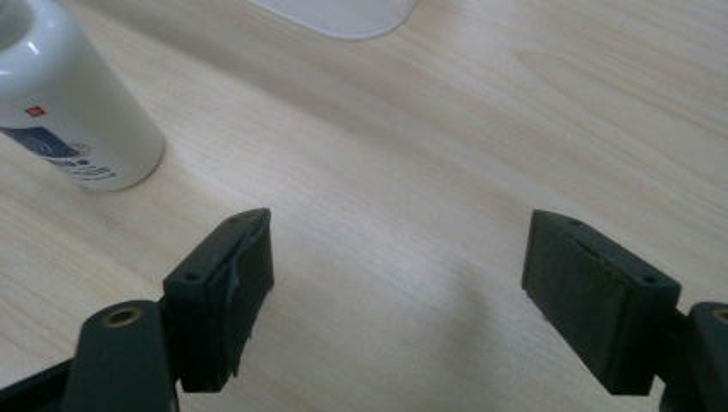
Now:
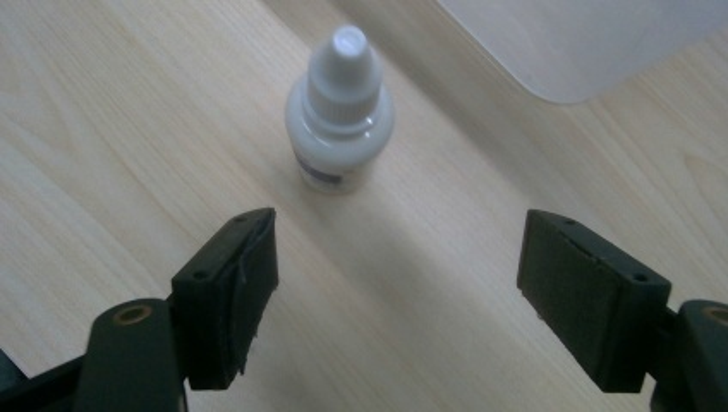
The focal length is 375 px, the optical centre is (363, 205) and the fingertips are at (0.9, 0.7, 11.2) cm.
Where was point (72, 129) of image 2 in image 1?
out of view
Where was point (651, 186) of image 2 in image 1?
[492, 88]
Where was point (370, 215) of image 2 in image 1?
[169, 201]
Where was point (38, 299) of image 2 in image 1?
out of view
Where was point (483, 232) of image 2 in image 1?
[313, 184]
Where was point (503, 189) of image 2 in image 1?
[326, 133]
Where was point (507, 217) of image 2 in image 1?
[337, 160]
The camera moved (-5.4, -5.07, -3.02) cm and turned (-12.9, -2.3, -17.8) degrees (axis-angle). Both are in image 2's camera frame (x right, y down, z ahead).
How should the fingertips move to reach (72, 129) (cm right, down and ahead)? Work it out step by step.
Same point in image 1: out of view, so can't triangulate
Estimated depth ≈ 14.1 cm
Right of the camera ≈ -11.1 cm
Down from the camera ≈ -2.9 cm
From the fingertips = (right, down, depth) - fingertips = (-11.1, -2.9, 14.1) - (0.9, 0.7, 11.2) = (-12.0, -3.6, 2.9) cm
Is that point where the fingertips would close? no
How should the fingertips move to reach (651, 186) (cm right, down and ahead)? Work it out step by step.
Same point in image 1: (492, 88)
Lens distortion: small
With the camera's turn undone = (492, 88) rotated by (12.9, 2.3, 17.8) degrees = (568, 40)
Parallax in y = 40 - 186 = -146 px
Pixels from centre = 40 - 205 = -165 px
Depth = (focal length × move down - pixels from centre × move ahead) / parallax = (375 × (-5.07) - (-165) × (-3.02)) / (-146) = (-1901.25 - 498.3) / (-146) = -2399.55 / (-146) = 16.4 cm
Right of the camera ≈ 12.8 cm
Down from the camera ≈ -0.9 cm
From the fingertips = (right, down, depth) - fingertips = (12.8, -0.9, 16.4) - (0.9, 0.7, 11.2) = (11.9, -1.6, 5.2) cm
Is that point where the fingertips would close? no
